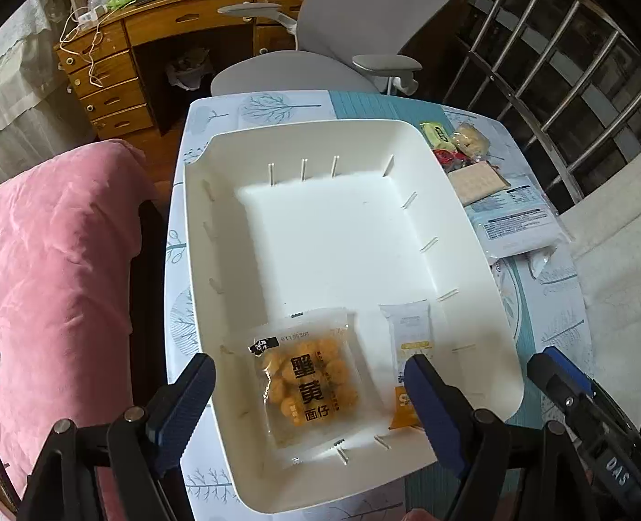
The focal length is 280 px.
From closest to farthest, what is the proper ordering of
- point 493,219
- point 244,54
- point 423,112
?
point 493,219 < point 423,112 < point 244,54

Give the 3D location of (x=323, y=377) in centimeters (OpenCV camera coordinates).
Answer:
(0.3, 9.1, 20.6)

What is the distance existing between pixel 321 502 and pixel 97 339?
50.9 centimetres

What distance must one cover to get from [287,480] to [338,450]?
63 mm

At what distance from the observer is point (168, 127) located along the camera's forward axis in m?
1.196

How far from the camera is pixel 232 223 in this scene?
0.297m

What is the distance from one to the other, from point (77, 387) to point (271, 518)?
39.9 centimetres

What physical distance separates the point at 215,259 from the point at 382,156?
0.749 ft

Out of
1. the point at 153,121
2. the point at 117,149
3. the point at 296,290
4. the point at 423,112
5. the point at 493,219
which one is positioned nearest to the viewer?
the point at 296,290

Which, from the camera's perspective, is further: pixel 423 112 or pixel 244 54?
pixel 244 54

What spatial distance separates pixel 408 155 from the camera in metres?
0.302

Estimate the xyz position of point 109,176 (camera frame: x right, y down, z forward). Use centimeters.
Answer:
(-46.8, -20.1, 47.8)

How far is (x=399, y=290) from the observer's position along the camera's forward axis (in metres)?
0.293

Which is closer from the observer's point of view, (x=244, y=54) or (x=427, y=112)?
(x=427, y=112)

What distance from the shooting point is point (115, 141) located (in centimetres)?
52.2

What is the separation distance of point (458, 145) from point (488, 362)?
329mm

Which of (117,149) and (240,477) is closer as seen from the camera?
(240,477)

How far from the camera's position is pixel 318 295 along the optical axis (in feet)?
0.917

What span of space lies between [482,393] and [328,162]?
0.304 m

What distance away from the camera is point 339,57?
77.4 centimetres

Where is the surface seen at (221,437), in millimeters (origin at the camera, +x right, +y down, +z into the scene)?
(-61, 108, 140)

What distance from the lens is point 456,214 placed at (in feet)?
0.815

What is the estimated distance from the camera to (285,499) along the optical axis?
0.453ft
